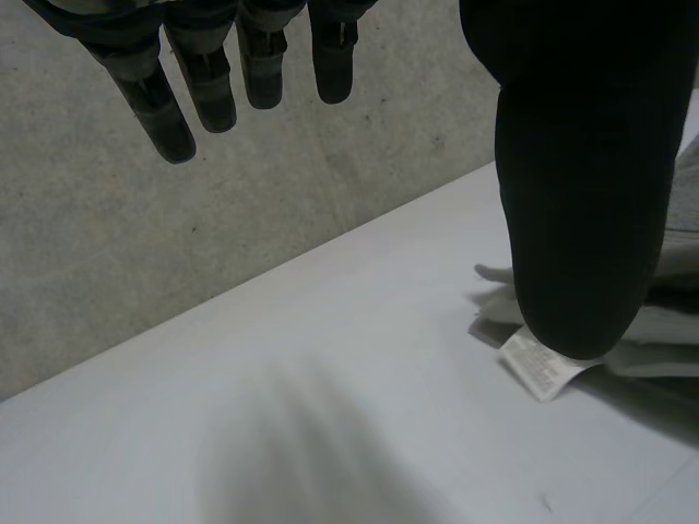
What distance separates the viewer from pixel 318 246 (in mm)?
667

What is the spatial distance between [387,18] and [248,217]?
0.37 m

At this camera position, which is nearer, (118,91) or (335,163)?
(118,91)

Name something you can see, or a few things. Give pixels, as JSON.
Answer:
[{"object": "small white label", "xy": [538, 365]}]

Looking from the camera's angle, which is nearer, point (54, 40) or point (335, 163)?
point (54, 40)

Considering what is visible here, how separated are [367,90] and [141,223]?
1.258ft

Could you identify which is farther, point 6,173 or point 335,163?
point 335,163

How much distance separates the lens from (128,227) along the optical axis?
0.56m

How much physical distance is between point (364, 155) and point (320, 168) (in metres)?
0.08

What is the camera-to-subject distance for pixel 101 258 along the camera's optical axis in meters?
0.55

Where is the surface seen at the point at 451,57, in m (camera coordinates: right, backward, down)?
(0.168, -0.709, -0.347)

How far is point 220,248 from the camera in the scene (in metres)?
0.61

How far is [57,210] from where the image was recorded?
523 mm

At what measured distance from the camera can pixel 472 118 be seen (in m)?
0.75

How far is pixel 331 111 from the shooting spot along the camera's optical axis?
0.64 metres

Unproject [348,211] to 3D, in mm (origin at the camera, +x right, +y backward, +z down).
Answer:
(-3, -683, -87)

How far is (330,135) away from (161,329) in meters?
0.37

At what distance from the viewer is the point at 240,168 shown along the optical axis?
23.75 inches
